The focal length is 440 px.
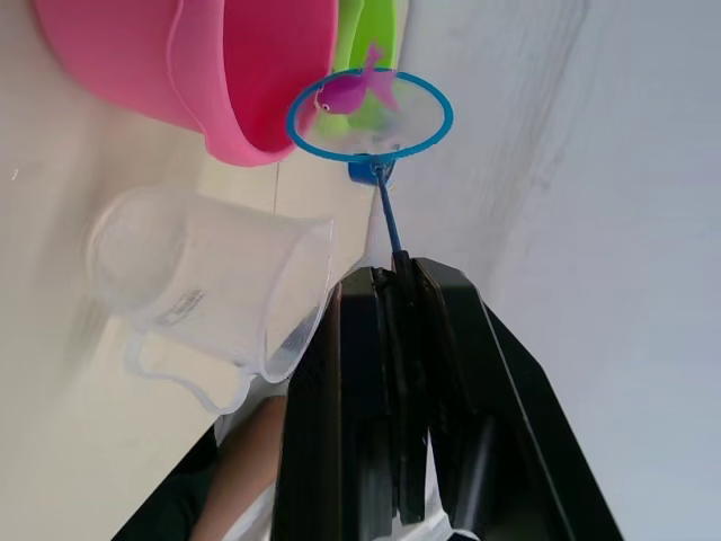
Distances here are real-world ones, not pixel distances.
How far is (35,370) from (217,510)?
0.555m

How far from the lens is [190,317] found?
233 millimetres

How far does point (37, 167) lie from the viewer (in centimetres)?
18.7

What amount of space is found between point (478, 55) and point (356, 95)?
55.1 cm

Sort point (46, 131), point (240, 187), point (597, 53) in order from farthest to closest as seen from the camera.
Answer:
point (597, 53) > point (240, 187) > point (46, 131)

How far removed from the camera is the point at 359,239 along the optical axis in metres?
0.655

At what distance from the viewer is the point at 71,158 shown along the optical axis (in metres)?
0.200

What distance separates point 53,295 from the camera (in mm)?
214

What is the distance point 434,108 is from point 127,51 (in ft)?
0.430

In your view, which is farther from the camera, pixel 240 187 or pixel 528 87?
pixel 528 87

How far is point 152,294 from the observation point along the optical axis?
242 millimetres

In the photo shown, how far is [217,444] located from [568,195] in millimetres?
691

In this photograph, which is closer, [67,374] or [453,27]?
[67,374]

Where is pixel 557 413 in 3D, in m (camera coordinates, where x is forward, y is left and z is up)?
(0.062, -0.028, -0.021)

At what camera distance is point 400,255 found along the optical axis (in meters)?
0.095

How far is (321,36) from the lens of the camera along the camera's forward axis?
0.737 ft

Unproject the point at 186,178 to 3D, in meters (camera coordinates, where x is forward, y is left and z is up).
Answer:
(0.267, 0.105, 0.054)

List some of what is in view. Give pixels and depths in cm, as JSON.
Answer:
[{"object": "magenta fish", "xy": [354, 88], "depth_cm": 20.8}]
